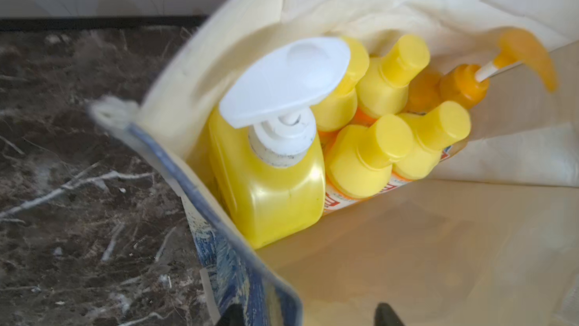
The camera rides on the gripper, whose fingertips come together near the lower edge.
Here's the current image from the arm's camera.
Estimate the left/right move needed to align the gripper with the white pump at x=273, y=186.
2.0 centimeters to the left.

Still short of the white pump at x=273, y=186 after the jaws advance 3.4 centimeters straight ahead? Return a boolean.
True

